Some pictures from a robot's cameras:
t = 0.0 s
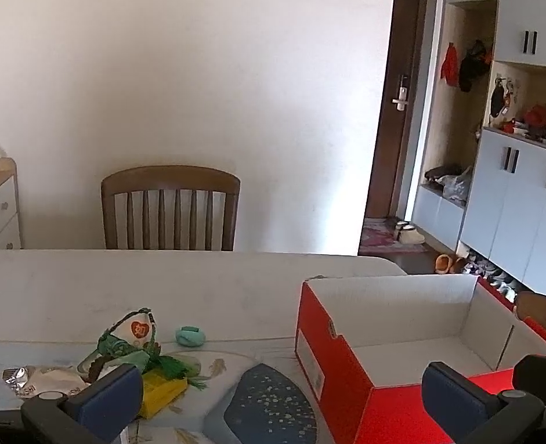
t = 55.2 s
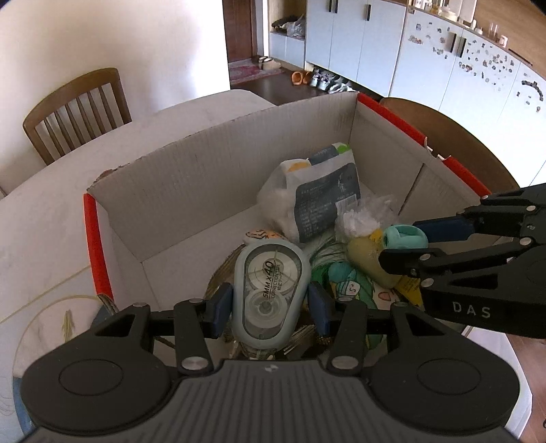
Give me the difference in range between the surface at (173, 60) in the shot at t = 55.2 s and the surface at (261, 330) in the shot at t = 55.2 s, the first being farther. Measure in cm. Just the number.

76

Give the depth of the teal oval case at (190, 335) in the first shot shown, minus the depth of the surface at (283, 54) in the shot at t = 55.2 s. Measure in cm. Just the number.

-175

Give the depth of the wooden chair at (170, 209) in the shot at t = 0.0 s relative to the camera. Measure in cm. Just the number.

143

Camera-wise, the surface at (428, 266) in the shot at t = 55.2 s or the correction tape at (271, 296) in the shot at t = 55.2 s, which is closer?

surface at (428, 266) in the shot at t = 55.2 s

